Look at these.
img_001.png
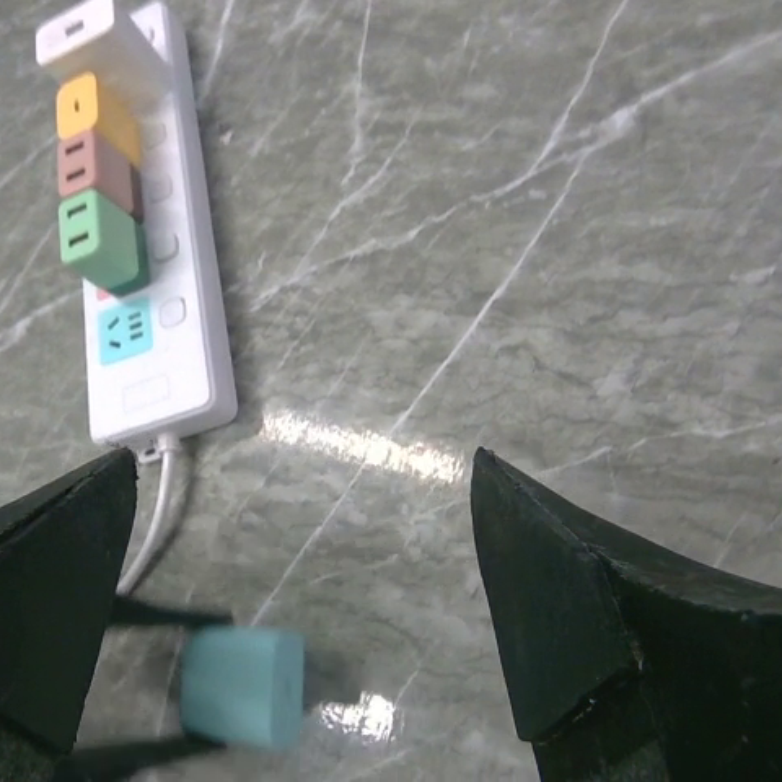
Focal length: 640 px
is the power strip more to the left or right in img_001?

left

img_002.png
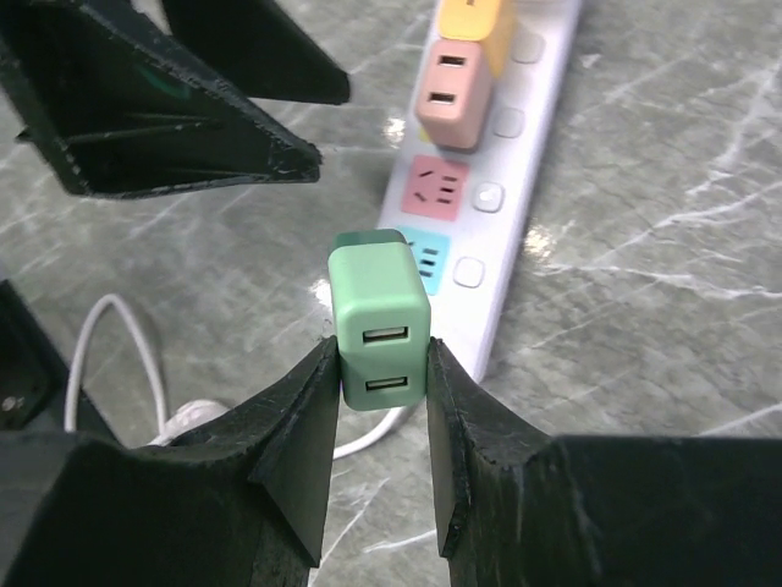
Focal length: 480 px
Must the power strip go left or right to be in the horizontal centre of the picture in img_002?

left

